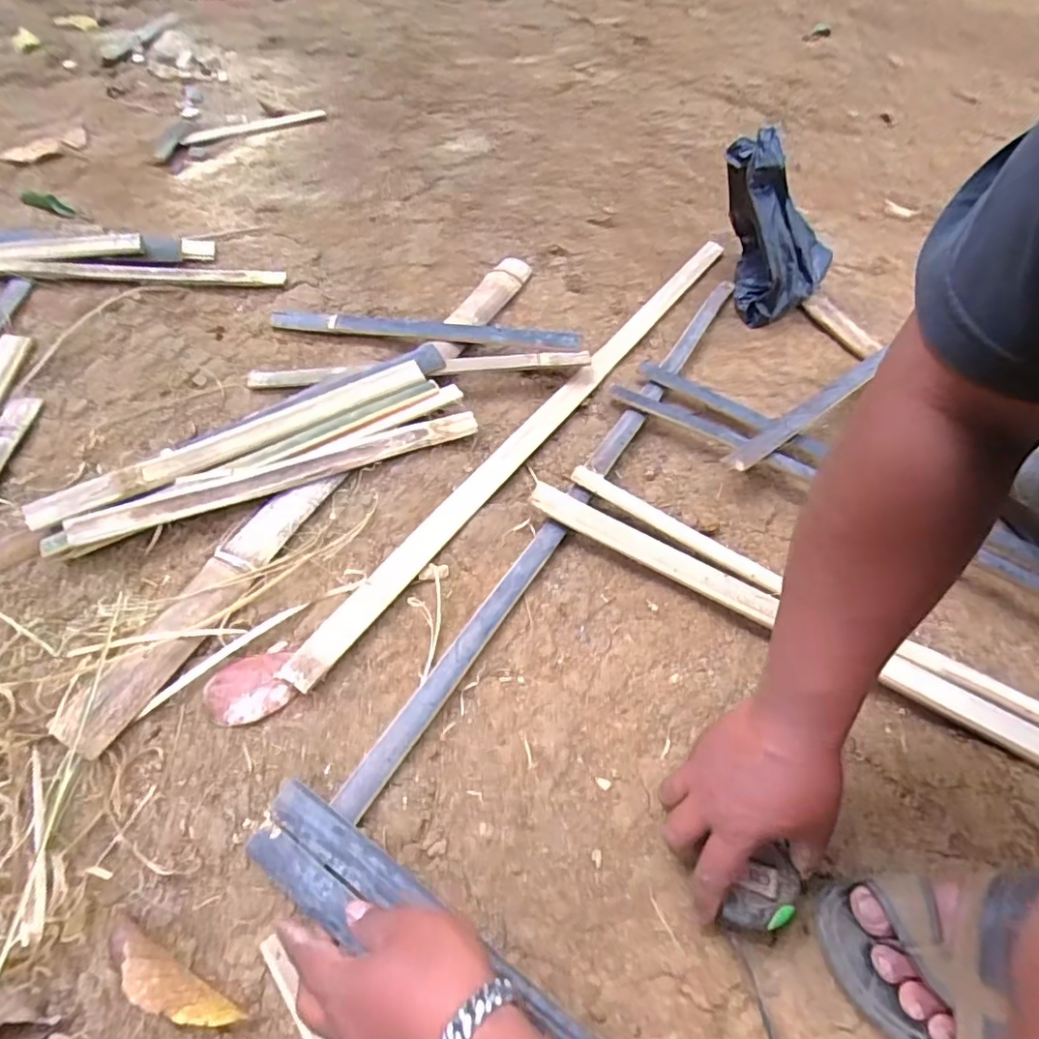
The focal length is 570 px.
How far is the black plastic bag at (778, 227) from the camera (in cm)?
79.0
